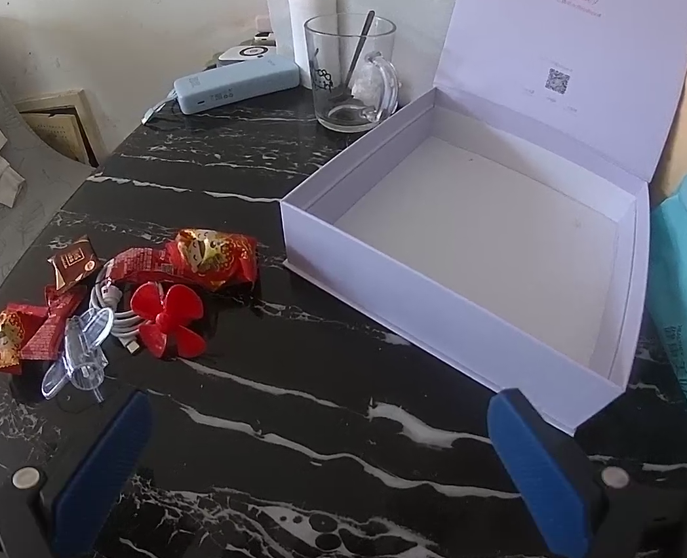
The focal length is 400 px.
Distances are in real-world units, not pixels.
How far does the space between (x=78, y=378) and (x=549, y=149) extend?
0.411 metres

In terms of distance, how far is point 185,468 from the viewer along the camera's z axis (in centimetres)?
19.2

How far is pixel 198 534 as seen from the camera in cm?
17.0

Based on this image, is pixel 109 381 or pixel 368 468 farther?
pixel 109 381

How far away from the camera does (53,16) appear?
57.9 centimetres

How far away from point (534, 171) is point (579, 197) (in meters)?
0.050

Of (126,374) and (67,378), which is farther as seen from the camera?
(126,374)

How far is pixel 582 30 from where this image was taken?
257mm

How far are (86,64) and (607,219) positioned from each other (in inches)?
38.99

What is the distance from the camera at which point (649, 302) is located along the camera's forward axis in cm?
25.6

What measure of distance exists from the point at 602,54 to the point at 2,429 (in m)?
0.551

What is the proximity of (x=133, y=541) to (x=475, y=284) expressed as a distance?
270mm

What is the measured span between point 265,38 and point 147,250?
1.461 ft

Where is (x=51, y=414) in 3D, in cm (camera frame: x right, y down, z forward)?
(-18.9, 9.0, 20.2)

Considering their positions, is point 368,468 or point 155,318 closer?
point 368,468

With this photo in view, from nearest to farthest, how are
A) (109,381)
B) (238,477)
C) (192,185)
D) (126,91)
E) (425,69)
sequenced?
(238,477)
(109,381)
(192,185)
(425,69)
(126,91)

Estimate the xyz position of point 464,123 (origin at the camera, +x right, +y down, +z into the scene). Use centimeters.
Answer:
(11.9, -14.9, 35.9)

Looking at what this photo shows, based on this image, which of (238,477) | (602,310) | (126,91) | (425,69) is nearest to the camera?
(238,477)

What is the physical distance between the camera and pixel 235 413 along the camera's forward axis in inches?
8.48

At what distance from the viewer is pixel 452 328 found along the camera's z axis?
0.215 m

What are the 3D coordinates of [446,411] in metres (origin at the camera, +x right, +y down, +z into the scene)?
(0.060, 0.076, 0.219)

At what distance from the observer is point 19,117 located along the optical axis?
678mm

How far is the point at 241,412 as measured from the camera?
0.709 feet
